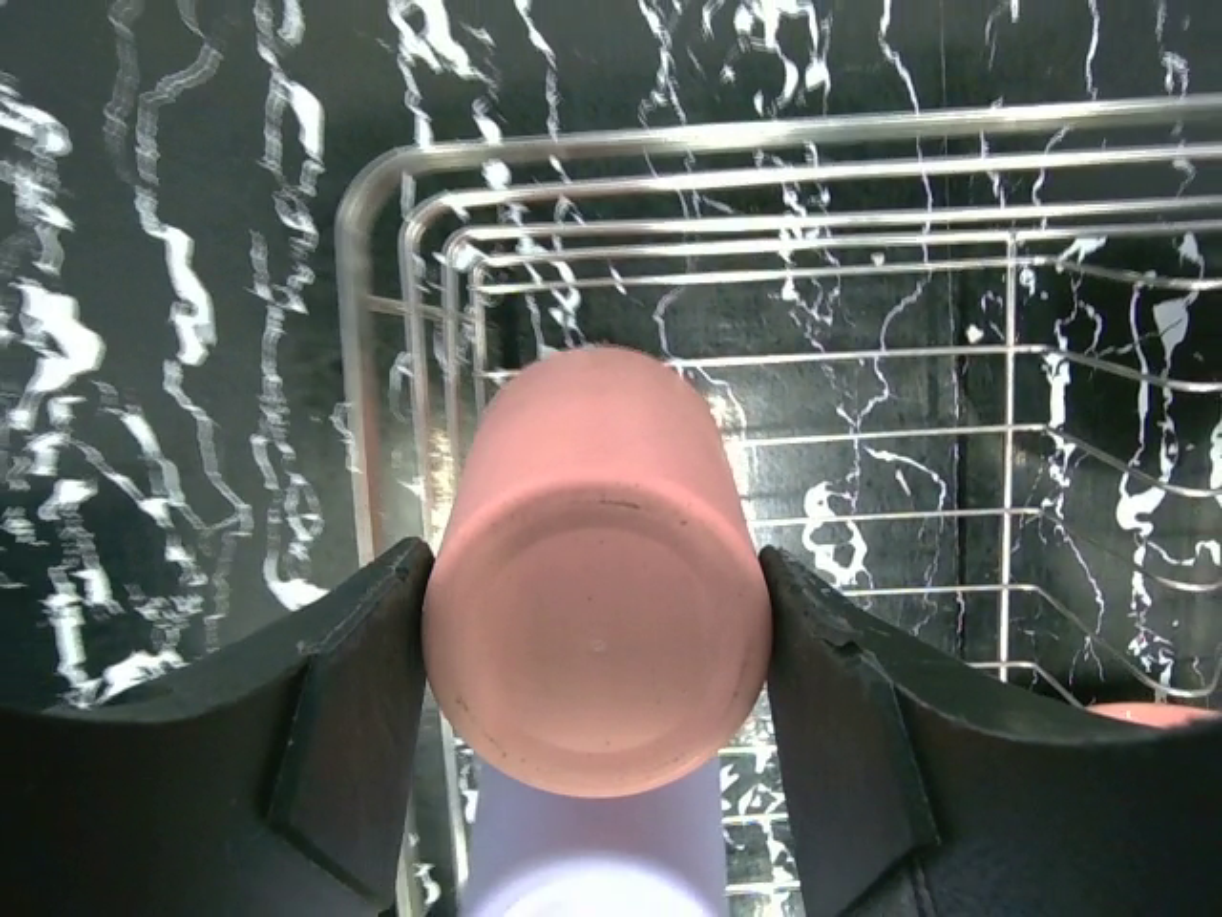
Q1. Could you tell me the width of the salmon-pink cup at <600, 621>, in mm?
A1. 55mm

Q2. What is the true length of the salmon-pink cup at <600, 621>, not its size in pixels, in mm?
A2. 87mm

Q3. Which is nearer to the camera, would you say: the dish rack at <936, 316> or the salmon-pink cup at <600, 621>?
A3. The salmon-pink cup

